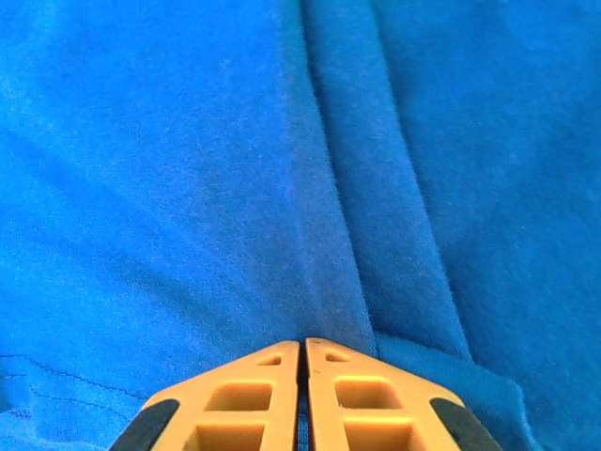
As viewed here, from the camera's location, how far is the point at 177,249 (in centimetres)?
10.3

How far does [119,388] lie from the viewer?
0.381 ft

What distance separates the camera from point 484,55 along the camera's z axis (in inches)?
3.08

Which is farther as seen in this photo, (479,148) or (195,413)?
(479,148)

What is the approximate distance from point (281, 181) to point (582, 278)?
0.070 metres

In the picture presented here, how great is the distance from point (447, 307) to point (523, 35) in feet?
0.198

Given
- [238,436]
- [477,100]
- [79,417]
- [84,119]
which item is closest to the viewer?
[238,436]

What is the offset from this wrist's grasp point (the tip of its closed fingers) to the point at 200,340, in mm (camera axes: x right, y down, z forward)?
(-29, -1, 11)

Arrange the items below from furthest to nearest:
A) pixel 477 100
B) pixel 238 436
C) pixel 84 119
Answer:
pixel 84 119 > pixel 477 100 > pixel 238 436

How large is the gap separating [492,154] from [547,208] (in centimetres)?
1.6

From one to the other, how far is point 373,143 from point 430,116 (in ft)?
0.046

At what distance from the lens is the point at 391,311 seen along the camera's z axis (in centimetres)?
9.1

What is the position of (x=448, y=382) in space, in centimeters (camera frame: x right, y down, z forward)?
(3.1, 3.3, 7.7)

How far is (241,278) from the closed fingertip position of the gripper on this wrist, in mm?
26

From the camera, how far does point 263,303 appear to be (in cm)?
9.8

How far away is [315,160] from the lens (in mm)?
87

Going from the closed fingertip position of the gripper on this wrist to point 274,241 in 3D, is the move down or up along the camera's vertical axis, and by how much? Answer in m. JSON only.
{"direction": "up", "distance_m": 0.030}

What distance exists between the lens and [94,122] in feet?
0.335

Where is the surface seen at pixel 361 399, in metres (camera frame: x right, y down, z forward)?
(0.012, 0.035, 0.074)

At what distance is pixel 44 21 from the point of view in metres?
0.099

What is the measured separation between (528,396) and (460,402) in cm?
3.6

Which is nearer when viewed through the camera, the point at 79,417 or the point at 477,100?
the point at 477,100

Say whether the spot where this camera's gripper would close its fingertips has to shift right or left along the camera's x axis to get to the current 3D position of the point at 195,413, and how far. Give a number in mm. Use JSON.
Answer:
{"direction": "left", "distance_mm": 18}

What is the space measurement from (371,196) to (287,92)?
0.102 feet

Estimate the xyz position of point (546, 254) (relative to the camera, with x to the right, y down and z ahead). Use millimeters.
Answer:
(54, 7, 81)

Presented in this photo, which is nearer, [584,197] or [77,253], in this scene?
[584,197]

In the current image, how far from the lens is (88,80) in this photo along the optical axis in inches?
3.96
